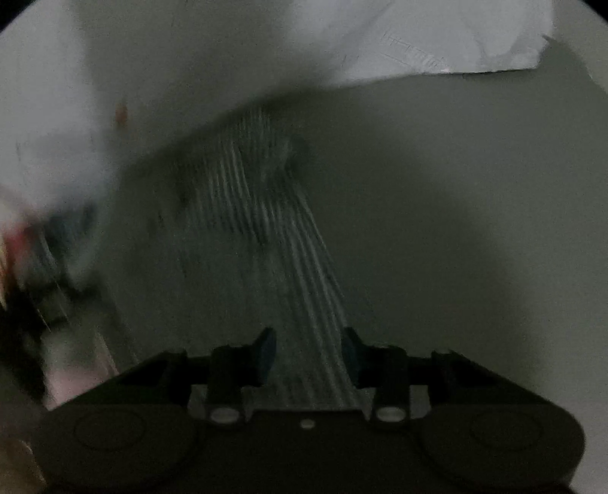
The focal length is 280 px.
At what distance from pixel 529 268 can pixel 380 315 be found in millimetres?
126

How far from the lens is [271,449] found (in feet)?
0.15

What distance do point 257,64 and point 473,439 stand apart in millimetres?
522

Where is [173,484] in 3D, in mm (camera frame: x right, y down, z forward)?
(-24, 38, 33)

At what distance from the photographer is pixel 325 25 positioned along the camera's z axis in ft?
1.08

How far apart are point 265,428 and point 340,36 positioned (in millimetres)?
506

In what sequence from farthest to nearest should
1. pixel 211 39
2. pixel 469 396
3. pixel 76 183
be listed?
1. pixel 76 183
2. pixel 211 39
3. pixel 469 396

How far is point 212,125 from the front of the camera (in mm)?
473

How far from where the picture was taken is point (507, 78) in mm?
284

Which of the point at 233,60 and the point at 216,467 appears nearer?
the point at 216,467

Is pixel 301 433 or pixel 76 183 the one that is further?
pixel 76 183

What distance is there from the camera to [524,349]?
0.482 feet

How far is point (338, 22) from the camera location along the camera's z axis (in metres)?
0.33

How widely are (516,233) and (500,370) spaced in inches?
4.36

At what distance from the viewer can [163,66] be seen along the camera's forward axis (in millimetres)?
341

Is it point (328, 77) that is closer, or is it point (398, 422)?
point (398, 422)

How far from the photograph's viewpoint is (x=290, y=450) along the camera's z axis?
46mm

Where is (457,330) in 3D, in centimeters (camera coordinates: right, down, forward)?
(10.3, 4.7, 17.5)

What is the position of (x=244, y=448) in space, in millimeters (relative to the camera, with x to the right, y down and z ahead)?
(-13, 36, 45)

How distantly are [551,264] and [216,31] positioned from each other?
0.52 meters

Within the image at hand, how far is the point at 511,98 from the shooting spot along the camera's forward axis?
26.1cm

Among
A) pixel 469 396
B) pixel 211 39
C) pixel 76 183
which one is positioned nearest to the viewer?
pixel 469 396

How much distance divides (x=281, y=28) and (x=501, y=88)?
345 millimetres
